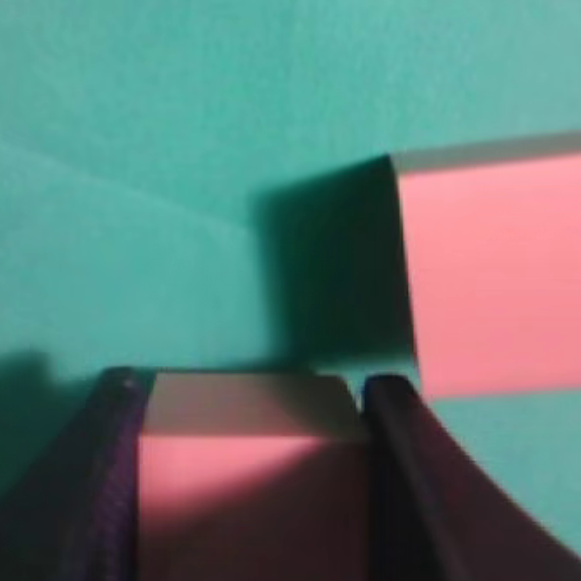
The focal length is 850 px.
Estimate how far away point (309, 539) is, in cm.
11.0
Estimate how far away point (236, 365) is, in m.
0.147
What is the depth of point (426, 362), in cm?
11.2
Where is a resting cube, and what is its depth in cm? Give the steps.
Pixel: (255, 496)
Edge pixels: (140, 502), (365, 502)
Apparent span = 365 − 140 = 225 px
True span ≈ 2.9 cm
Distance from the camera = focal length × true span ÷ apparent span = 850 × 2.9 ÷ 225 = 11.0 cm
